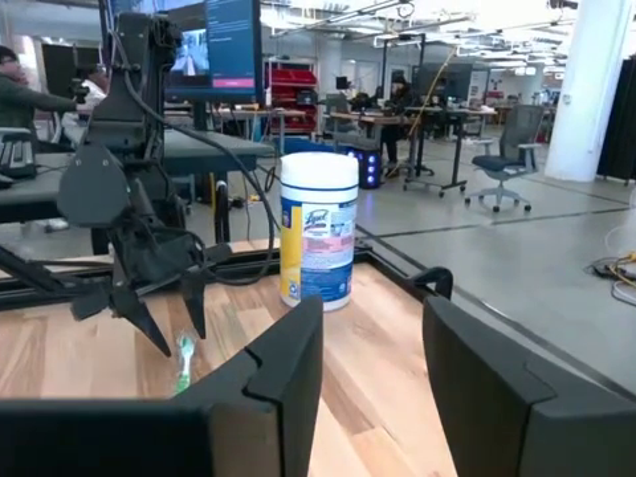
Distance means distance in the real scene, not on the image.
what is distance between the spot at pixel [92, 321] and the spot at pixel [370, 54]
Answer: Around 20.5 feet.
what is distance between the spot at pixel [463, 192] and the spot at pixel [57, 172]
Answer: Around 15.3 feet.
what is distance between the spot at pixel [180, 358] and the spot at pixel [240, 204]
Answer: Around 11.3 feet.
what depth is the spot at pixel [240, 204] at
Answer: Around 12.7 feet.
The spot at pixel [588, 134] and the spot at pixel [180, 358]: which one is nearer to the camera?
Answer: The spot at pixel [180, 358].
